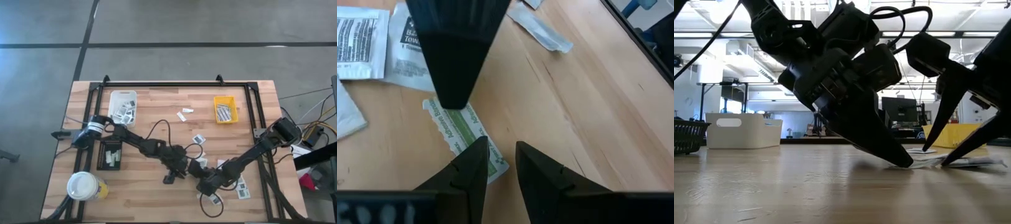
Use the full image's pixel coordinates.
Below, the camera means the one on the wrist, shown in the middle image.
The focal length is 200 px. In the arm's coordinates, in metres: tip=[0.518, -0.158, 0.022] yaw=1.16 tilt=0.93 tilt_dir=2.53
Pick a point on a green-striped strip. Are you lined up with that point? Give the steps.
Green-striped strip: pixel (465, 132)
Going straight down, the gripper lands at: (499, 149)
Gap right in the picture ≈ -0.019 m
Gap up in the picture ≈ 0.007 m
Picture right, in the arm's axes = (cos(yaw), sin(yaw)) = (cos(1.16), sin(1.16)) = (0.399, 0.917)
Picture up, in the arm's axes = (-sin(yaw), cos(yaw)) = (-0.917, 0.399)
Move = gap right × picture right + gap up × picture up = -0.019 × (0.399, 0.917) + 0.007 × (-0.917, 0.399) = (-0.014, -0.015) m
Target = tip + move = (0.518, -0.158) + (-0.014, -0.015) = (0.504, -0.173) m
Length of the move = √((-0.014)² + (-0.015)²) = 0.021 m
Lined up (within 0.02 m)? 0.021 ≥ 0.02, so no
